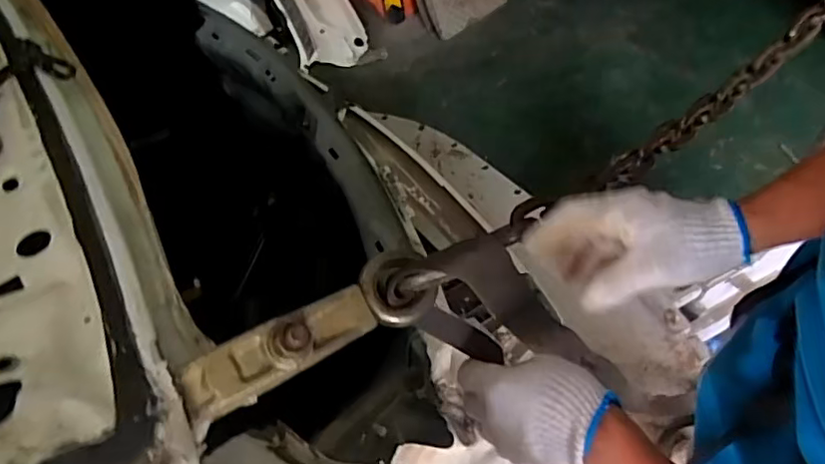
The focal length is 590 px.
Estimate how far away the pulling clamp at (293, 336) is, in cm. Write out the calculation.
Edge pixels: (188, 409), (433, 287)
Real span ≈ 19.7 cm
Span in the image = sqrt((433 - 188)^2 + (409 - 287)^2) = 274 px
Distance from the camera = focal length * real span / span in the image = 590 * 19.7 / 274 = 42.4 cm
